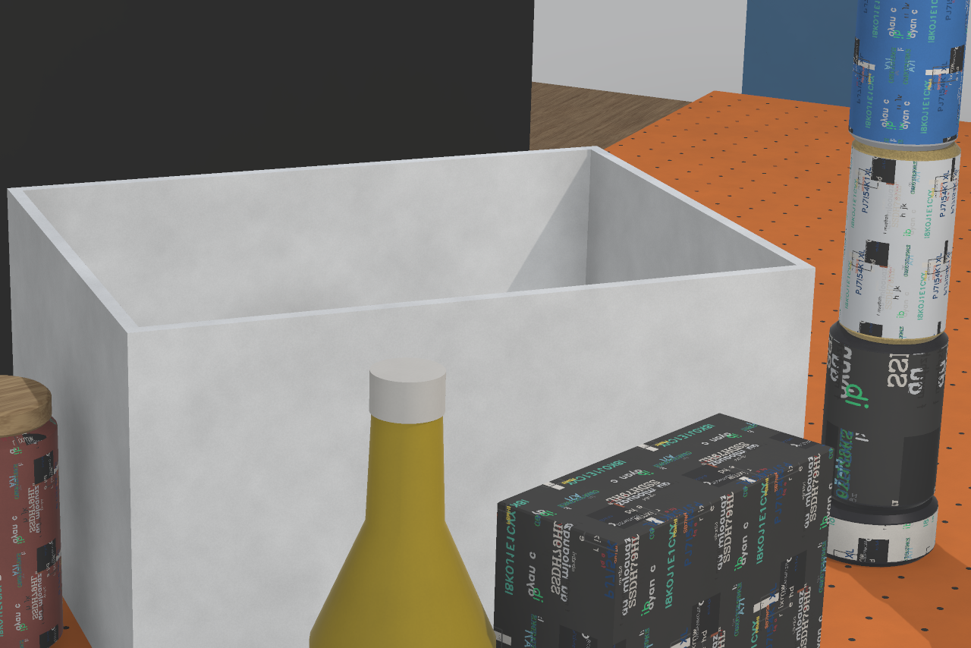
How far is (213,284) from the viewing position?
158.1 centimetres

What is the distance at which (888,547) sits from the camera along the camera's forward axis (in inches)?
60.70

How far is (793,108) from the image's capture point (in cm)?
278.8

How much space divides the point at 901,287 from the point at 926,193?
60 millimetres

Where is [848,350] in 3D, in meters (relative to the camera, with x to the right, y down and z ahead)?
(0.225, 0.017, 1.524)

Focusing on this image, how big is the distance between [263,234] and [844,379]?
1.251 ft

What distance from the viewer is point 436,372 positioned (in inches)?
37.86

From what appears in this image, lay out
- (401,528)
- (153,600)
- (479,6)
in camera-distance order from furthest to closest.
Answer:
(479,6), (153,600), (401,528)

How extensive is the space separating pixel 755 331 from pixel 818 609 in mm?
320

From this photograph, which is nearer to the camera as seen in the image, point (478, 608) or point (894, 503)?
point (478, 608)

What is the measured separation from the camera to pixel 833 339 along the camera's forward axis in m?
1.537

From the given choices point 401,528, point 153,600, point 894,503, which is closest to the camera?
point 401,528

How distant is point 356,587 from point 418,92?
176.2cm

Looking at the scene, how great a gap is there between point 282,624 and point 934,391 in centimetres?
45.1

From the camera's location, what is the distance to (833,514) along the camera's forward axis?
1547 millimetres

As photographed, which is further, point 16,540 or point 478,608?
point 16,540

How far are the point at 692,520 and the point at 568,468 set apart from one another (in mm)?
371

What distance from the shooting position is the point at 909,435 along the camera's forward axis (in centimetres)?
152.9

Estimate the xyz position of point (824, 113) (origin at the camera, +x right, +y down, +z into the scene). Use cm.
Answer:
(38.2, -23.7, 276.7)

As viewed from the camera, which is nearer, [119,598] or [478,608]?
[478,608]

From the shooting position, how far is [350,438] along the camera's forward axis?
132.2 cm

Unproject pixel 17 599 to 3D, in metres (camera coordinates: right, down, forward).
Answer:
(-0.260, 0.154, 1.371)

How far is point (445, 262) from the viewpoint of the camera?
163.9 centimetres
